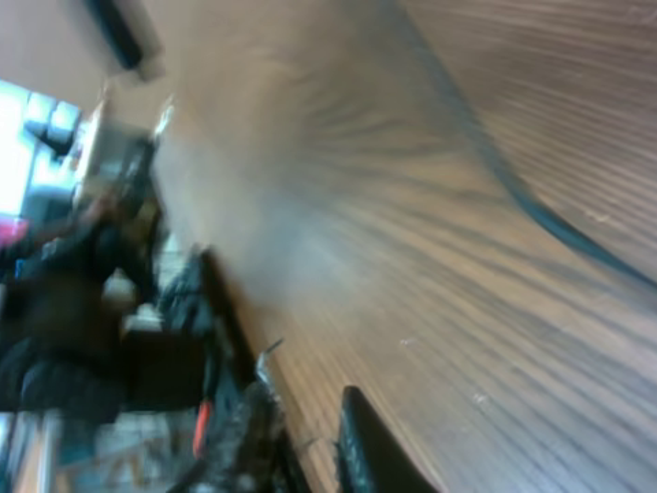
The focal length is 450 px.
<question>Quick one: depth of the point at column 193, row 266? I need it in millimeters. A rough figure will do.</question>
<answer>approx. 431 mm</answer>
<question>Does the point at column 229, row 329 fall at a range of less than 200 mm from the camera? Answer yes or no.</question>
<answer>no</answer>
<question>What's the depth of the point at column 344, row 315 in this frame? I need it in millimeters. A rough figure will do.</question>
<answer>approx. 264 mm</answer>
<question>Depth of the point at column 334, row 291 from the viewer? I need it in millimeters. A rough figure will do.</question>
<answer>approx. 276 mm</answer>
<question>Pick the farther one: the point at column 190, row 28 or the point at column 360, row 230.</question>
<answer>the point at column 190, row 28</answer>
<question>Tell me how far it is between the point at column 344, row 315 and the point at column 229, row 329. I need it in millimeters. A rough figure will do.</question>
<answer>approx. 130 mm</answer>
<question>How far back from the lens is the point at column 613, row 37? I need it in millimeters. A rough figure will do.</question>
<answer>approx. 165 mm</answer>
